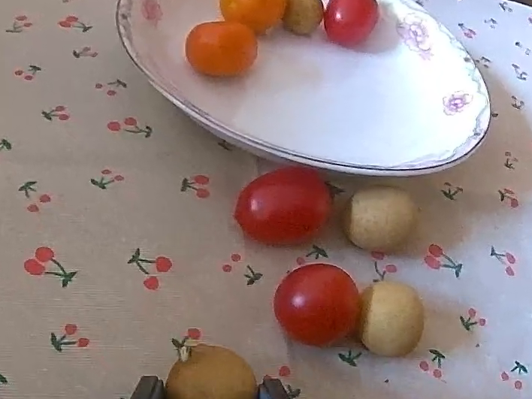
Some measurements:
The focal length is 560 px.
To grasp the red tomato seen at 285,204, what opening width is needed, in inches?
1.4 inches
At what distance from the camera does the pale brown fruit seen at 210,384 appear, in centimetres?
14.7 centimetres
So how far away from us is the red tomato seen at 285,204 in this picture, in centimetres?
20.5 centimetres
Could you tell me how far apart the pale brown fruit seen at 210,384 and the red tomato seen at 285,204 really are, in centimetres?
8.4 centimetres
